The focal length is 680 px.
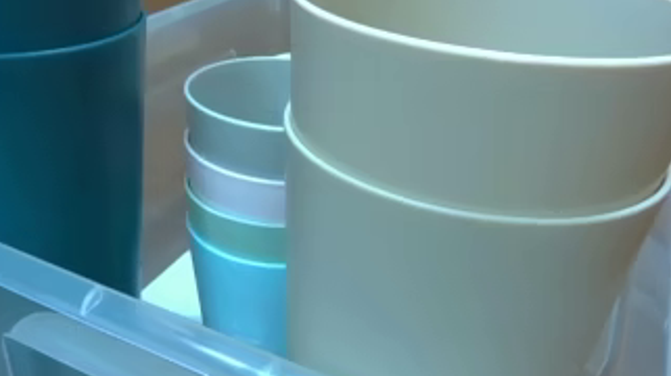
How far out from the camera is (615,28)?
0.179m

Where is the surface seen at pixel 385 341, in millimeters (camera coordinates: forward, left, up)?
(162, -12, -37)

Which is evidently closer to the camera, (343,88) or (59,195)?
(343,88)

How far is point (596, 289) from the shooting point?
15.4 centimetres

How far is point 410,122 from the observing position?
0.436 ft

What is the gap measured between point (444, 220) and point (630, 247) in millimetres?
43

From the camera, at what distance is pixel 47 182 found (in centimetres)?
20.7

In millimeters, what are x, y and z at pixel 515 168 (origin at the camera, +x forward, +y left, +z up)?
(132, -33, 4)

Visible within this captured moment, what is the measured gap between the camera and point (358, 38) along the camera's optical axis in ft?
0.430

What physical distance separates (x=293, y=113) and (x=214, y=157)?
93mm

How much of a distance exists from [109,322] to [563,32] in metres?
0.140

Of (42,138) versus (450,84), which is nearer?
(450,84)

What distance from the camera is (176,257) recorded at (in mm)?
401

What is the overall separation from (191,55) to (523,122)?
0.995 feet

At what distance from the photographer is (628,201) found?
142 millimetres

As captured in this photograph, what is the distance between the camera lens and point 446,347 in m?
0.157

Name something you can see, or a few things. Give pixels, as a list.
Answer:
- clear rectangular plastic container (230, 372)

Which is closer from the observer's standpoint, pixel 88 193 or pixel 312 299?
pixel 312 299
